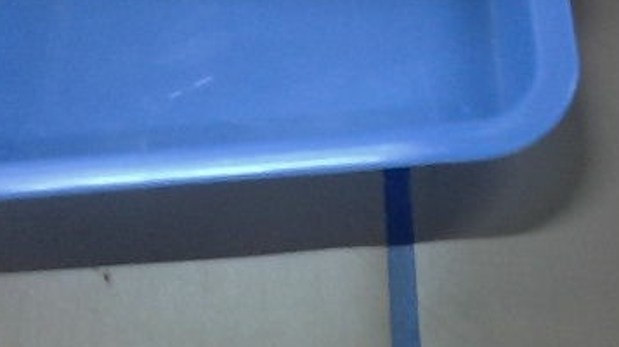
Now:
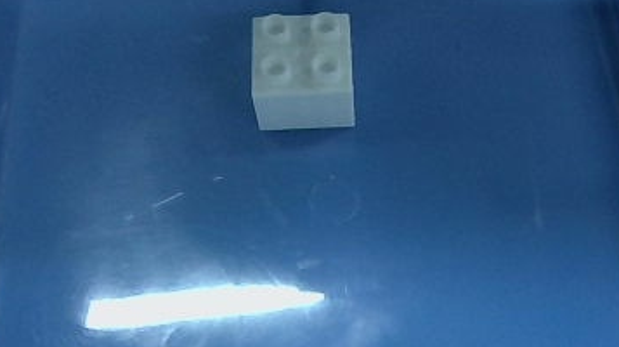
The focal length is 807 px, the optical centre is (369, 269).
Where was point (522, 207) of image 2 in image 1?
out of view
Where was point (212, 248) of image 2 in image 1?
out of view
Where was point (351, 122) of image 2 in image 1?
out of view
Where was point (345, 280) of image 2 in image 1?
out of view
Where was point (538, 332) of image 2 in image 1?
[366, 10]
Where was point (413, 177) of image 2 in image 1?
out of view
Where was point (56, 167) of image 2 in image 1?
out of view
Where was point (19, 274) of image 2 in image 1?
out of view
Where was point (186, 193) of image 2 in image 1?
out of view
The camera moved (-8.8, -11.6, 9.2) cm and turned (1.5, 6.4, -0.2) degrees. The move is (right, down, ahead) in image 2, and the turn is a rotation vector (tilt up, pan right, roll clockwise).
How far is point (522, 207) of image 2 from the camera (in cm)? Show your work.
Match in image 1: out of view, so can't triangulate
Depth ≈ 25.7 cm
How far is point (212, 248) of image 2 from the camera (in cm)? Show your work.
Match in image 1: out of view, so can't triangulate
Depth ≈ 25.2 cm
